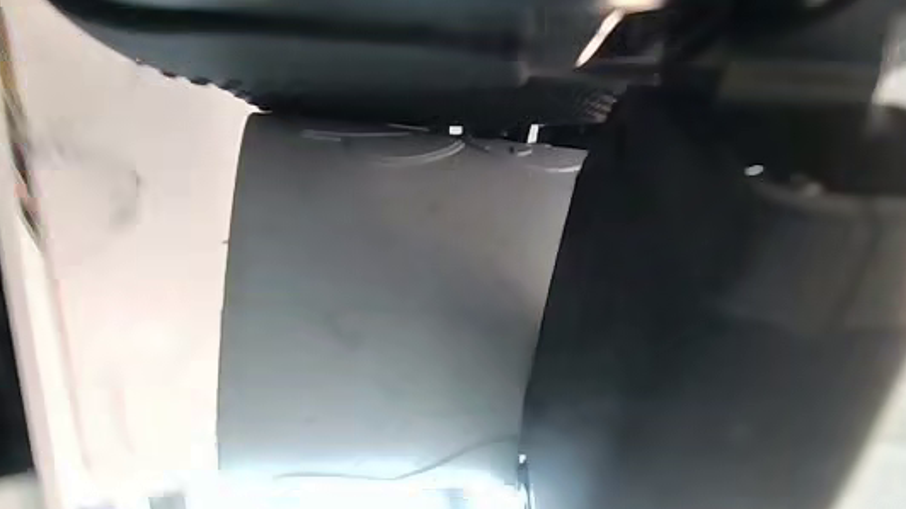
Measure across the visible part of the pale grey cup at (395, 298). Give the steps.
Actual span ≈ 5.2 cm
Edge pixels: (376, 478), (413, 135)
Span in pixels = √((413 - 376)² + (478 - 135)²) = 345 px
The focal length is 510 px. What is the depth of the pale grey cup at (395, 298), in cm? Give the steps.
Depth = focal length × actual span / span in pixels = 510 × 5.2 / 345 = 7.7 cm
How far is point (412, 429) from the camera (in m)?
0.08
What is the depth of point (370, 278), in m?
0.07
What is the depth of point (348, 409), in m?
0.08
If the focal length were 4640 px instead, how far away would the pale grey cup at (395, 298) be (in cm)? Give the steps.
Depth = focal length × actual span / span in pixels = 4640 × 5.2 / 345 = 69.9 cm
